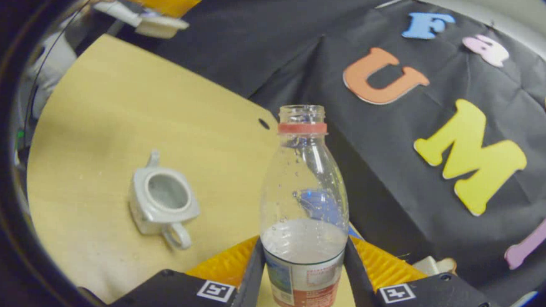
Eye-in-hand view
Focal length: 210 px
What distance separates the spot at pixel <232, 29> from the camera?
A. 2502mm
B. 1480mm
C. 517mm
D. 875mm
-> D. 875mm
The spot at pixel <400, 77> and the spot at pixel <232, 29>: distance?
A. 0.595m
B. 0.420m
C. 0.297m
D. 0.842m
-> D. 0.842m
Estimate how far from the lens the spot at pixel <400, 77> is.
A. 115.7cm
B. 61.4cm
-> B. 61.4cm
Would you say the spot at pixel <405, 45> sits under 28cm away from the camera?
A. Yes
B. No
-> B. No
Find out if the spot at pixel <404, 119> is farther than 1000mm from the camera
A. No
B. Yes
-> A. No
